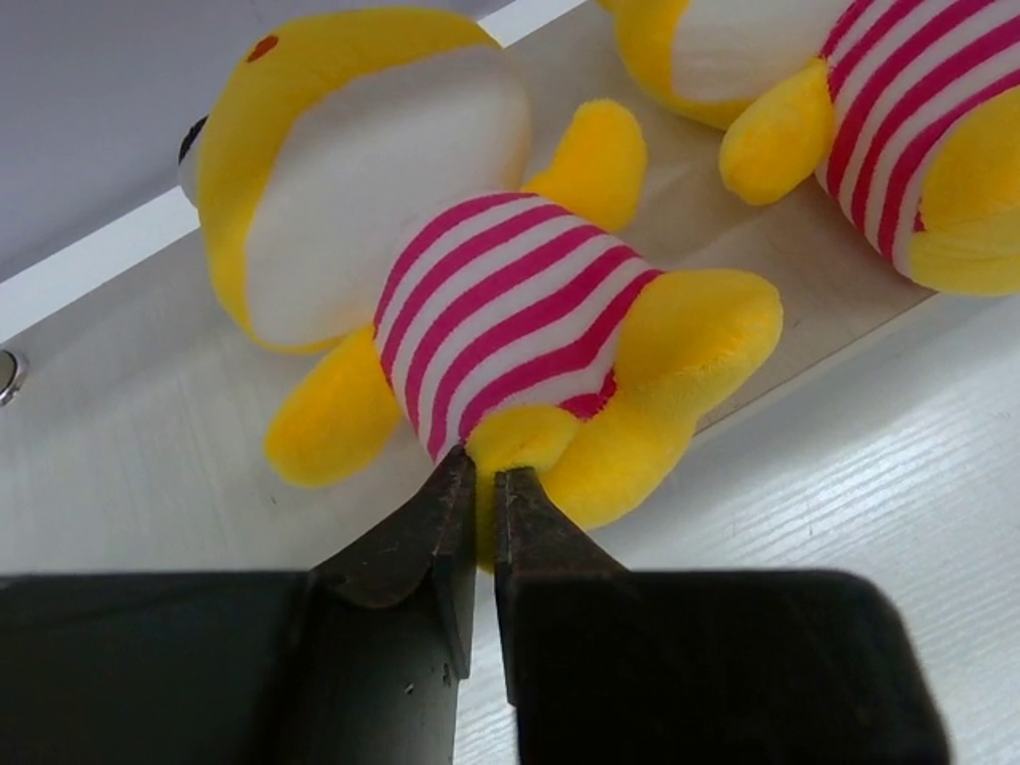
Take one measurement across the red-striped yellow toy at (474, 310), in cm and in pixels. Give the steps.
Real span ≈ 15.2 cm
Edges: (220, 92), (664, 473)
Span in pixels = sqrt((664 - 220)^2 + (473 - 92)^2) = 585 px
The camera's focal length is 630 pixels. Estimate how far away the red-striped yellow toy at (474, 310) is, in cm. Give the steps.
Depth = focal length * real span / span in pixels = 630 * 15.2 / 585 = 16.4 cm
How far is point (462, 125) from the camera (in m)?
0.17
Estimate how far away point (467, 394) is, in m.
0.15
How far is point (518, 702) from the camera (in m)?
0.03
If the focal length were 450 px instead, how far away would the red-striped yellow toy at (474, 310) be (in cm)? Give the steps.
Depth = focal length * real span / span in pixels = 450 * 15.2 / 585 = 11.7 cm
